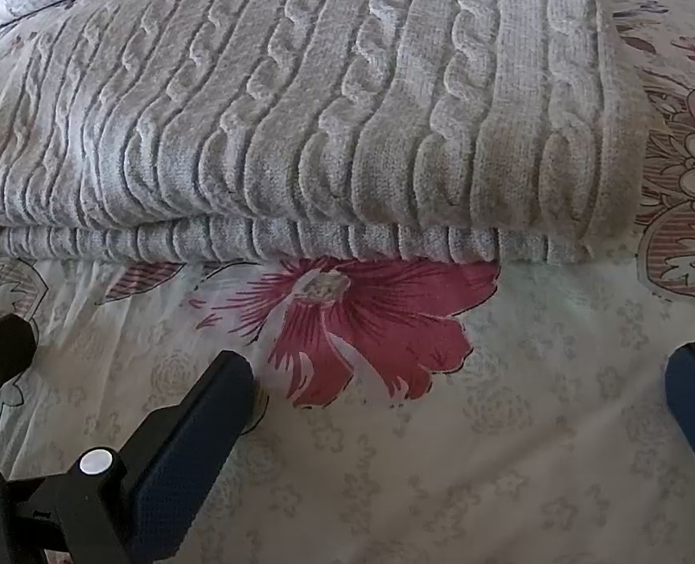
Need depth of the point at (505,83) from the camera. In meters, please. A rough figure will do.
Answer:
0.11 meters
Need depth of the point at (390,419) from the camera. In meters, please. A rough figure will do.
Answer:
0.11 meters
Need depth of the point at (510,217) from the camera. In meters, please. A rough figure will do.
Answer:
0.09 meters
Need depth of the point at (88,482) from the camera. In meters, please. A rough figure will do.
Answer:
0.07 meters
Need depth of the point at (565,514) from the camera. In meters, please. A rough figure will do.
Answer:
0.09 meters
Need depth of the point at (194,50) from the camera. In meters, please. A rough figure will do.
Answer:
0.14 meters
